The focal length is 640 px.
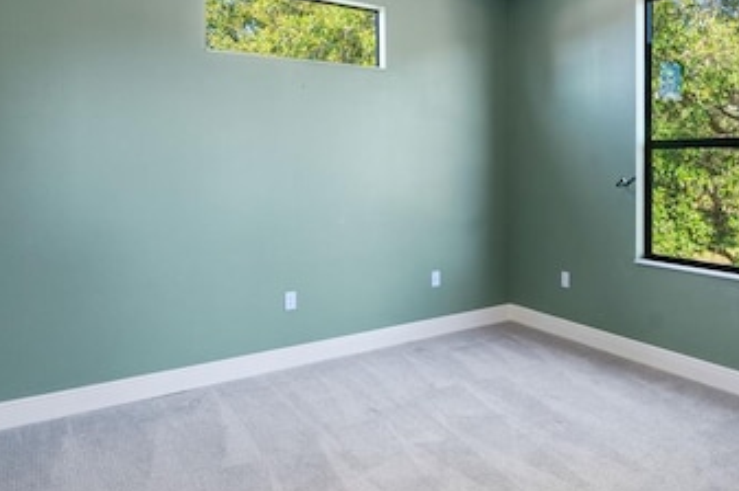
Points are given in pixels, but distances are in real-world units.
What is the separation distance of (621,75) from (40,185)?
3249 mm

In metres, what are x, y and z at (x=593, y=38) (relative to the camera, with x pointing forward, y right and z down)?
(3.92, 1.49, -1.38)

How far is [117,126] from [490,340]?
262 cm

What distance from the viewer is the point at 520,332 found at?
4578mm

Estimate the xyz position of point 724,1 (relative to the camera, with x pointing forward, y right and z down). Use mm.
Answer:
(3134, 1981, -1361)

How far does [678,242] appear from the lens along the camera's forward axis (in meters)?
3.58

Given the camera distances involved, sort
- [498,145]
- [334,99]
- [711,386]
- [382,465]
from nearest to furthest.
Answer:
[382,465]
[711,386]
[334,99]
[498,145]

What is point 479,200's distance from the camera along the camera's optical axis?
4.72m

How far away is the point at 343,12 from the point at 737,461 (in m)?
3.32

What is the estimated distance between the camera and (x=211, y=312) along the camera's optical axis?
384 cm

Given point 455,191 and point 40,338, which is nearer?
point 40,338

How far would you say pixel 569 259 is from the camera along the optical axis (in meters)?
4.32

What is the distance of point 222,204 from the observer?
379cm

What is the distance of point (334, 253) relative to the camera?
4.18 metres

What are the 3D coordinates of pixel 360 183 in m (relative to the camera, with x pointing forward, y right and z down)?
(4.22, -0.03, -0.42)

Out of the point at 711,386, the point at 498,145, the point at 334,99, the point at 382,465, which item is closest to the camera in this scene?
the point at 382,465

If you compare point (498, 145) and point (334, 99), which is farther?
point (498, 145)

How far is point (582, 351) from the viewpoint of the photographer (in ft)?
13.3

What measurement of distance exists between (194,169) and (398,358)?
1657mm

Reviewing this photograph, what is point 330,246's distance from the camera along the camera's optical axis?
416cm

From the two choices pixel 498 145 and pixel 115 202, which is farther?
pixel 498 145

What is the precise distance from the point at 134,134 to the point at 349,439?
1.91m

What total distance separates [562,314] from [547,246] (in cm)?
49
